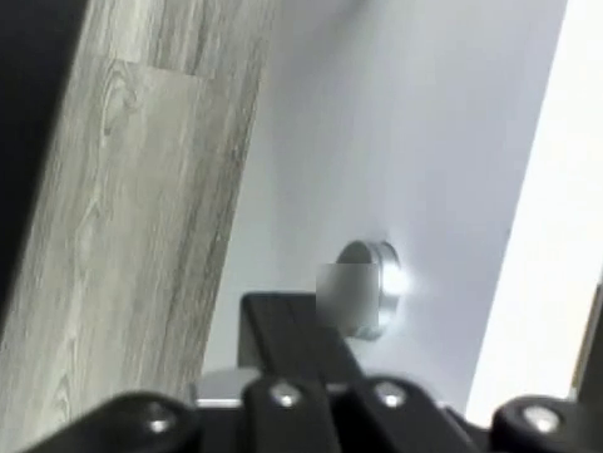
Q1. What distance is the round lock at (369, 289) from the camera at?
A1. 0.216 m.

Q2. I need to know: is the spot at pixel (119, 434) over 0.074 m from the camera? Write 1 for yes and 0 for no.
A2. 1

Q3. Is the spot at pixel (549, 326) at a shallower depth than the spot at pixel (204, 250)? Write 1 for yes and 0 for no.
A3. 1

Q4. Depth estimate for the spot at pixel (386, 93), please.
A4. 0.238 m.

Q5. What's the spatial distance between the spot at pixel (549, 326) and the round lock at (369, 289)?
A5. 0.044 m.

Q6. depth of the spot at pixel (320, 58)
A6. 0.288 m.

